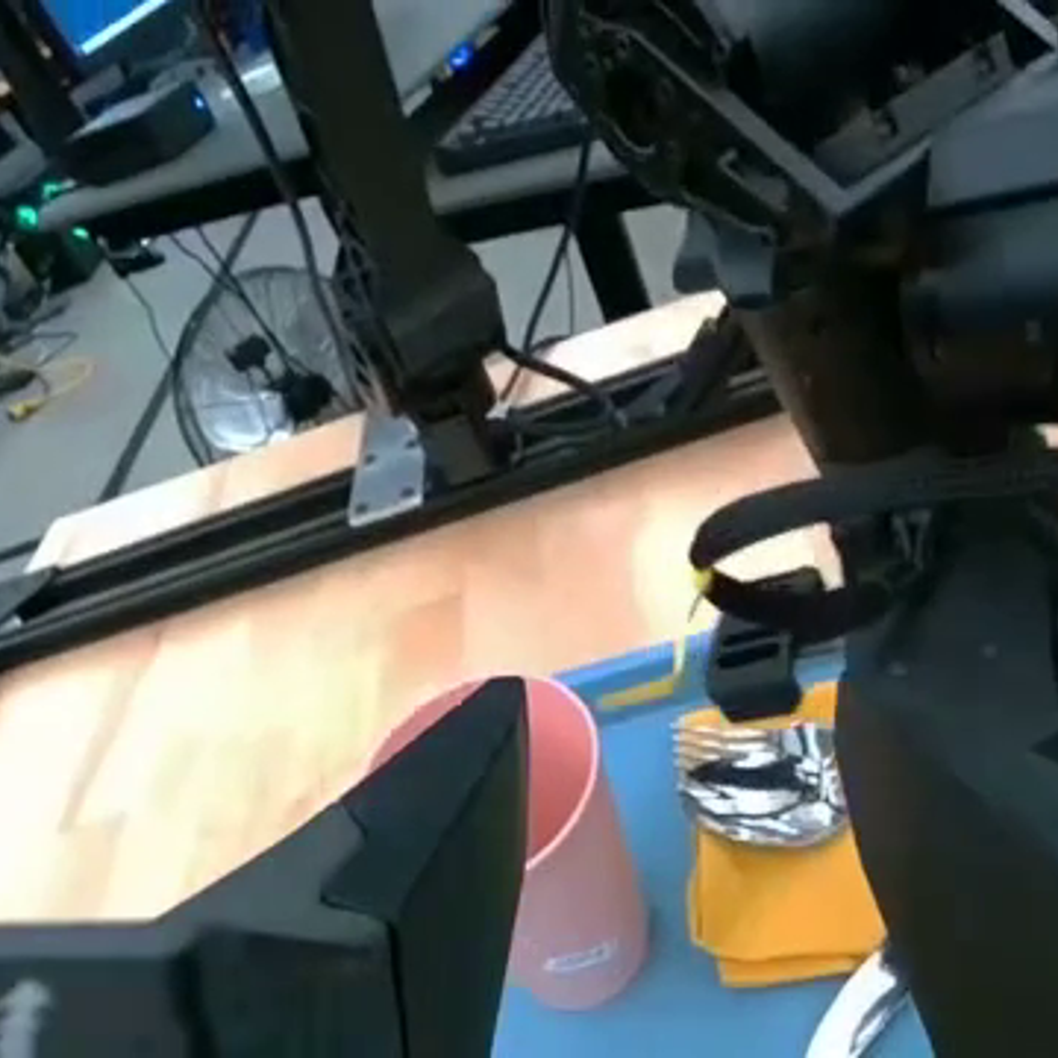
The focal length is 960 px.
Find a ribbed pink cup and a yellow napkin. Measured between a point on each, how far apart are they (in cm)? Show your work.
Ribbed pink cup: at (583, 924), depth ≈ 29.6 cm
Yellow napkin: at (786, 915), depth ≈ 32.5 cm
Difference in the image plane ≈ 7.0 cm
Depth difference = 32.5 - 29.6 = 2.9 cm
Total distance = sqrt(difference in the image plane^2 + depth difference^2) = sqrt(7.0^2 + 2.9^2) = 7.6 cm
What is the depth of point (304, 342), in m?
1.96
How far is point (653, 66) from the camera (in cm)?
18.7
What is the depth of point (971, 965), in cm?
7.6
